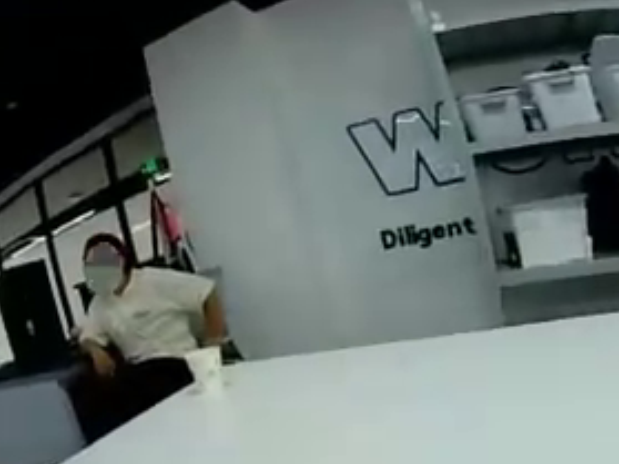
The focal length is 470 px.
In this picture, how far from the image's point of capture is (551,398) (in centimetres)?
49.5

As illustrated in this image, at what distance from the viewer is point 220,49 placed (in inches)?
104.40

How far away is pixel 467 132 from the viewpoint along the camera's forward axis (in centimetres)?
201.7

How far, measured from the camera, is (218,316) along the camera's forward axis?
6.790 ft

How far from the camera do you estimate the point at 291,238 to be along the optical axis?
2603mm

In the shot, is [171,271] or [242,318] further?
[242,318]

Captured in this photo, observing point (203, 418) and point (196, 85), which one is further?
point (196, 85)

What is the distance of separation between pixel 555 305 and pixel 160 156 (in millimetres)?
2979

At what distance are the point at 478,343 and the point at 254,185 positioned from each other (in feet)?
6.540

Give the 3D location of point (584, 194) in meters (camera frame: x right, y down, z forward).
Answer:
(1.344, -0.266, 2.035)

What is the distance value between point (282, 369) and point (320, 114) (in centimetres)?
197.1

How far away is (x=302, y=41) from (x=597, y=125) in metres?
1.692

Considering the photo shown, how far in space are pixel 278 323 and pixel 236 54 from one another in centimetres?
160.7

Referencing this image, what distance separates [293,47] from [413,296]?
63.23 inches

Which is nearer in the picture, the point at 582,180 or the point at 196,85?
the point at 582,180

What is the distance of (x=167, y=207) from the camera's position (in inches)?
108.29

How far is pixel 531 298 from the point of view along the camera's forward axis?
2.209 meters

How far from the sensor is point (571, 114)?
1.702 m

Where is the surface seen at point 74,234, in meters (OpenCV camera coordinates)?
(-2.133, -0.068, 3.942)

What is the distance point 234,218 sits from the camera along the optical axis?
267.5cm

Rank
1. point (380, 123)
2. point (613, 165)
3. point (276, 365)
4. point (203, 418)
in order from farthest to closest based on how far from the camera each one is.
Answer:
point (380, 123)
point (613, 165)
point (276, 365)
point (203, 418)

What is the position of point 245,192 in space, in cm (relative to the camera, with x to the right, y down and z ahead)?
(-35.8, -23.3, 265.7)

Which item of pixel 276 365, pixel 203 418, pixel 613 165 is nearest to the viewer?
pixel 203 418
